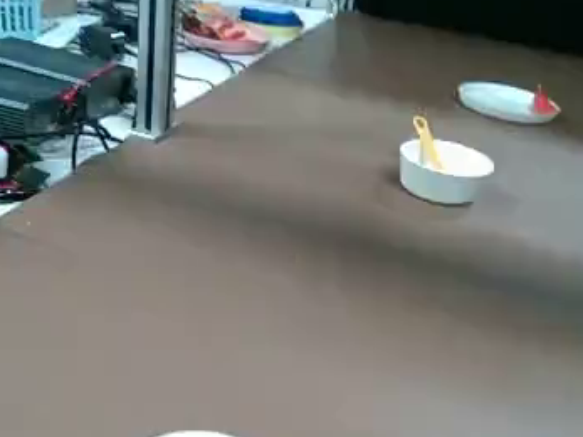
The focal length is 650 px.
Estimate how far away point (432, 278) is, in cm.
66.6
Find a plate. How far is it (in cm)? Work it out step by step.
Pixel: (498, 101)
Endpoints: (460, 91), (556, 115)
Apparent size = sqrt((556 - 460)**2 + (115 - 91)**2) = 99 px
Real size ~ 17.5 cm
Distance from the camera = focal length * real size / apparent size = 650 * 17.5 / 99 = 114.9 cm
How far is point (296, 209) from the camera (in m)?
0.767
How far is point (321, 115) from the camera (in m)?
1.058
